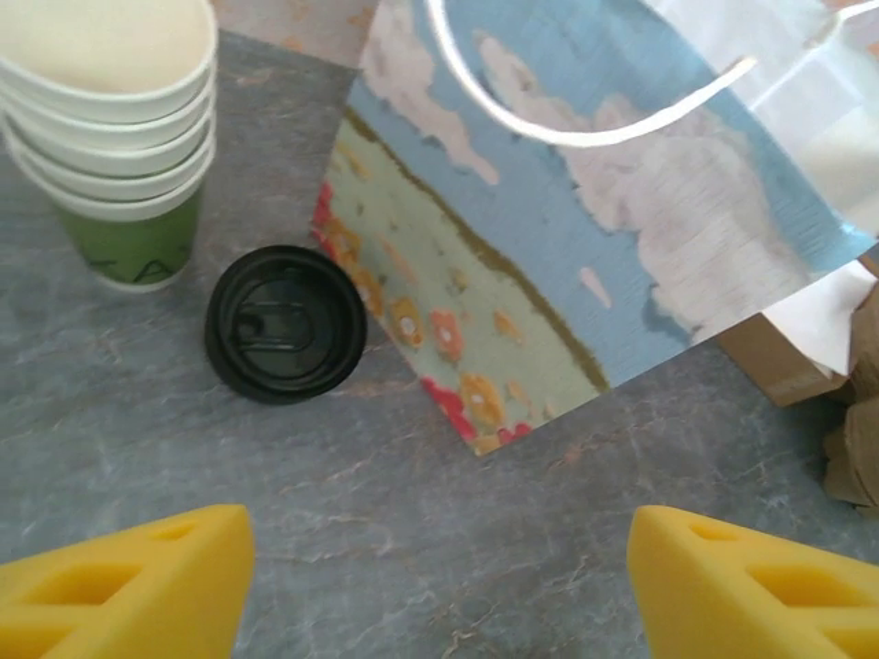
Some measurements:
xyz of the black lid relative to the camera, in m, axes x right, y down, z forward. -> (-0.087, -0.003, 0.318)
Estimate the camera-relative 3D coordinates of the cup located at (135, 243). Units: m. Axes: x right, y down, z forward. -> (-0.157, -0.046, 0.283)
